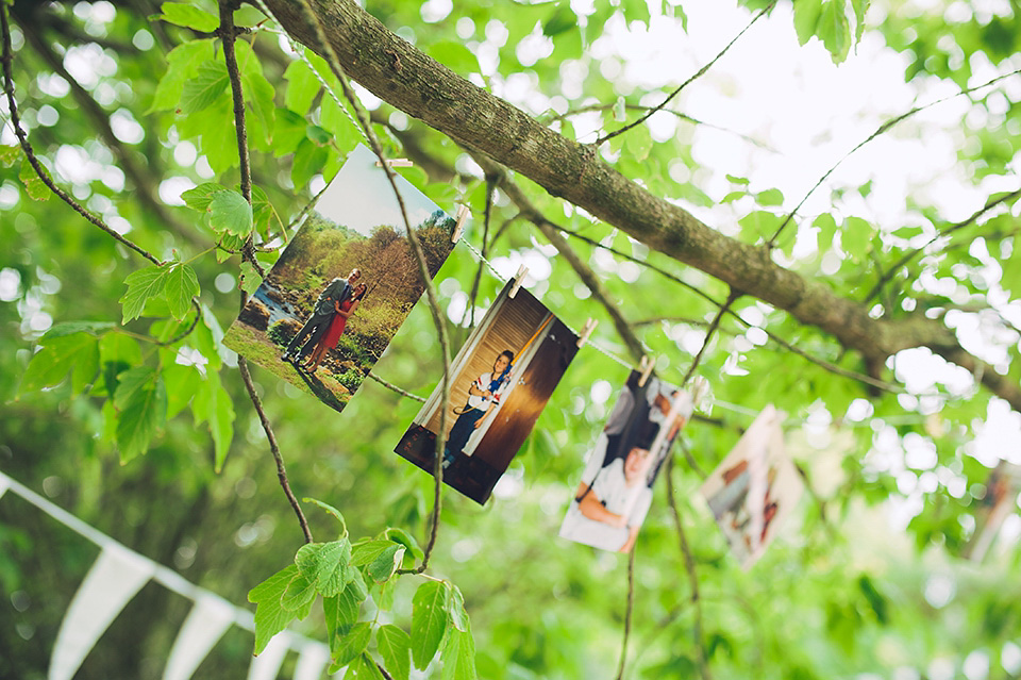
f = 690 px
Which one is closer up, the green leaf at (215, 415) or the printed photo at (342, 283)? That's the printed photo.
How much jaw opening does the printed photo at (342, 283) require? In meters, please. Maybe 0.087 m.
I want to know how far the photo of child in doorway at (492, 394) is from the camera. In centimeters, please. Around 50.4 cm.
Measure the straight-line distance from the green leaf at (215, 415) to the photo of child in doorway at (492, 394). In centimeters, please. approx 25.4 cm
